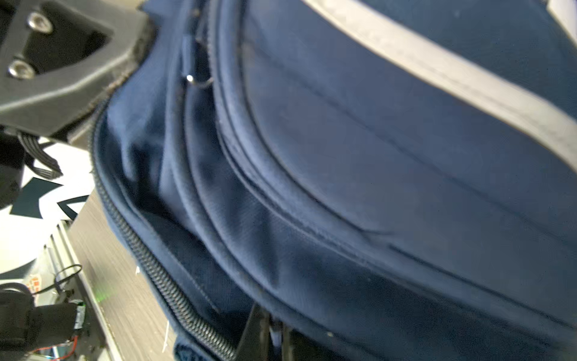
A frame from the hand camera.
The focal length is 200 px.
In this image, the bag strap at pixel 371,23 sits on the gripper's right.
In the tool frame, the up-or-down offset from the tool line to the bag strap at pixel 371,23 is 9.9 cm up.
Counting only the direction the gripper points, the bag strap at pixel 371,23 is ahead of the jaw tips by 1.0 cm.
